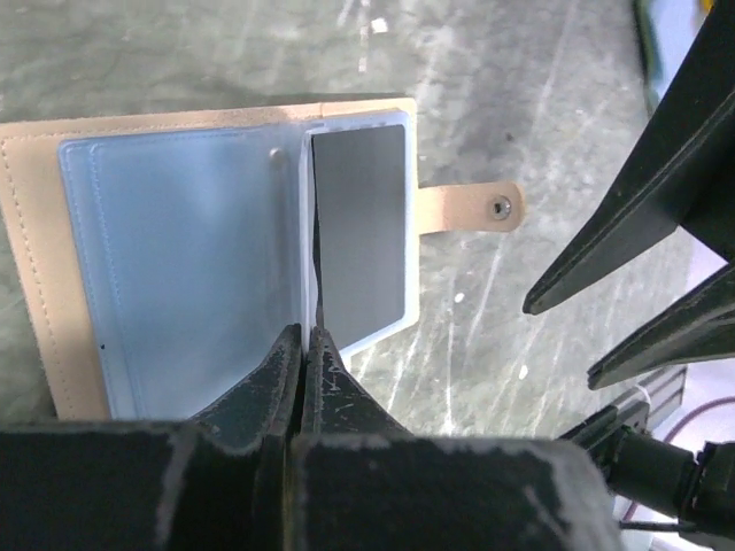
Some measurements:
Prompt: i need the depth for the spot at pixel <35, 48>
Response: roughly 11.8 cm

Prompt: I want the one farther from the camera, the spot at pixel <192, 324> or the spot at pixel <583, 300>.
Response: the spot at pixel <583, 300>

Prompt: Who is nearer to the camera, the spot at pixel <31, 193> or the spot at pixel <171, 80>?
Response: the spot at pixel <31, 193>

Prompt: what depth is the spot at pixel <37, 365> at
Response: roughly 12.9 cm

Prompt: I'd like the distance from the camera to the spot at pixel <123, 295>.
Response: roughly 13.6 cm

